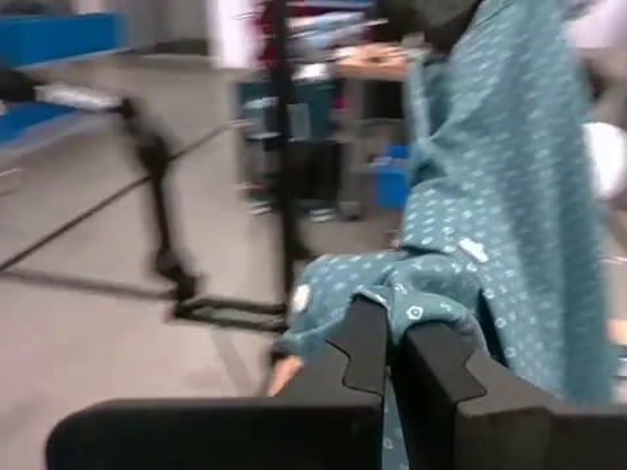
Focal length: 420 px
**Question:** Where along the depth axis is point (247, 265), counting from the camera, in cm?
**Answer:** 241.8

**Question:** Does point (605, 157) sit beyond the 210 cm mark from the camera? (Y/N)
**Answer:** N.

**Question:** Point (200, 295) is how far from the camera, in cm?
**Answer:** 94.9

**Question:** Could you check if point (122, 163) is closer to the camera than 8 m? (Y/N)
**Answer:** Y.

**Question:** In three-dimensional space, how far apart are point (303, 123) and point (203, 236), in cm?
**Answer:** 93.7

